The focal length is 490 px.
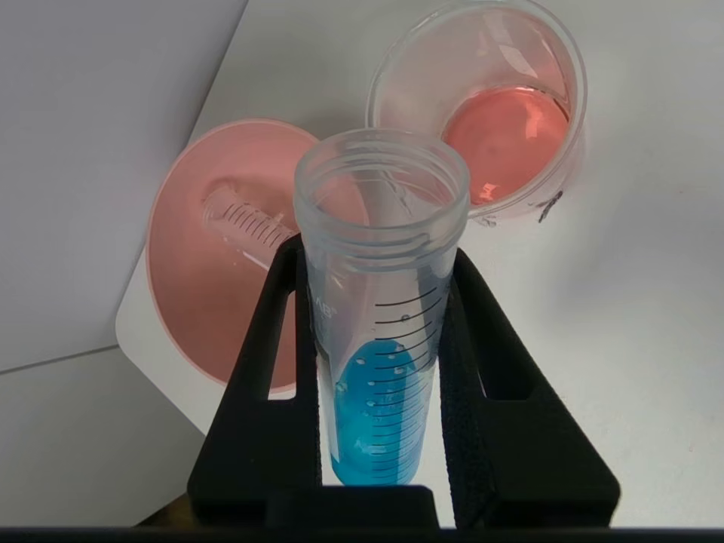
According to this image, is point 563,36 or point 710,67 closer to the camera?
point 563,36

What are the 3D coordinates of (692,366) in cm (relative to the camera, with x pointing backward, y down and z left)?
(-25.5, 4.8, -16.6)

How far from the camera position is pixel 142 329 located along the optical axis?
0.405 m

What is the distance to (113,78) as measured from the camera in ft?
0.950

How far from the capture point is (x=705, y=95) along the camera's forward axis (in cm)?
24.6

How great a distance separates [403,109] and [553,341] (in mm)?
153

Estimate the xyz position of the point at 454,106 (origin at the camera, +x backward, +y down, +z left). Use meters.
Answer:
(-0.283, -0.095, -0.053)

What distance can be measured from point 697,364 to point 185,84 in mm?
355

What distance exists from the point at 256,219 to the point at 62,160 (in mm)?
129

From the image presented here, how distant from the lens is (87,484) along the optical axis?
1.785ft

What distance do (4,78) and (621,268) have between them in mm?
338

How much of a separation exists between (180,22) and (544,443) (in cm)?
33.5

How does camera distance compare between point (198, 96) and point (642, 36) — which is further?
point (198, 96)

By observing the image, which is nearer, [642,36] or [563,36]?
[563,36]

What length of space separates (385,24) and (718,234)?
0.717 feet

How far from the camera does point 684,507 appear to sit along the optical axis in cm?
26.0

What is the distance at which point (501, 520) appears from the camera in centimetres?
6.7

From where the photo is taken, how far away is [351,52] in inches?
12.45

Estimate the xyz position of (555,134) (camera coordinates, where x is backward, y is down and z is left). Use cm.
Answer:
(-27.1, -7.5, -10.5)

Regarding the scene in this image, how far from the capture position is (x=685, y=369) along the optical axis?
0.840ft

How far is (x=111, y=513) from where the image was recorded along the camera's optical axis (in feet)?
2.126

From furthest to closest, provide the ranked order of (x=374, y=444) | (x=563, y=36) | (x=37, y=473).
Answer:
1. (x=37, y=473)
2. (x=563, y=36)
3. (x=374, y=444)

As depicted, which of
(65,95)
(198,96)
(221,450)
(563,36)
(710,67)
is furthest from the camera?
(198,96)
